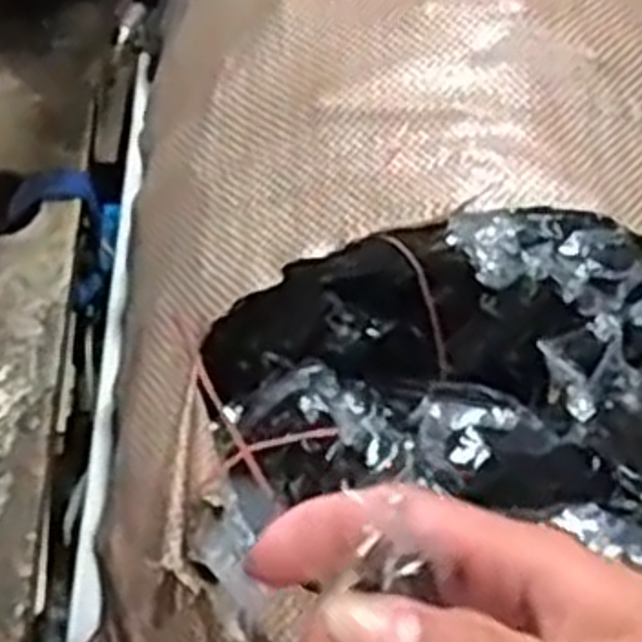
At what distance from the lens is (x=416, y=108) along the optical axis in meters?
0.63

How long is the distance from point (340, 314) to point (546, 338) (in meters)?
0.11

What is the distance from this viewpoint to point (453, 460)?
1.799ft

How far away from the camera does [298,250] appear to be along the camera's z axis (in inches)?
24.01

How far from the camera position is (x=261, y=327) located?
643mm

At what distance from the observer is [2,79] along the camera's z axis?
2.676 feet

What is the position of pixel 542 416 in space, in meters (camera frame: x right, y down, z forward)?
(0.114, 0.049, 0.615)

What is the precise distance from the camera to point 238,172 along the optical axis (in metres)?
0.64

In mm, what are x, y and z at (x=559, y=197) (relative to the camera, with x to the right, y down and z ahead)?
(120, -62, 596)

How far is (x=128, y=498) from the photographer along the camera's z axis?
2.000 feet

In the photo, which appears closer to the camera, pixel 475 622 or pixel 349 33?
pixel 475 622

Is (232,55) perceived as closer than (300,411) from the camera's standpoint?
No

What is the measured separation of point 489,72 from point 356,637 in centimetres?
42.0

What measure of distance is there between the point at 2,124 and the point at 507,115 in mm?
363

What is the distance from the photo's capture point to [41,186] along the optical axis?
78.1 cm

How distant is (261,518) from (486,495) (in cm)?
10.5

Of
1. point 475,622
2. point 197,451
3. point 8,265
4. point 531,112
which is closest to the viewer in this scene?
point 475,622

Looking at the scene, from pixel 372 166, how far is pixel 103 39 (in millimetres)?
333

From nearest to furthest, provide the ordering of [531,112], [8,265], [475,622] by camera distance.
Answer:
[475,622]
[531,112]
[8,265]

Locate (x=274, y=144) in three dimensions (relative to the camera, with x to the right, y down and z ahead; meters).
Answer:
(-0.025, -0.096, 0.640)

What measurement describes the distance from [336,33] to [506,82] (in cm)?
10.1

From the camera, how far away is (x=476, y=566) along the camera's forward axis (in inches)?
12.41

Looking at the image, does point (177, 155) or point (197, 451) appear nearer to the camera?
point (197, 451)
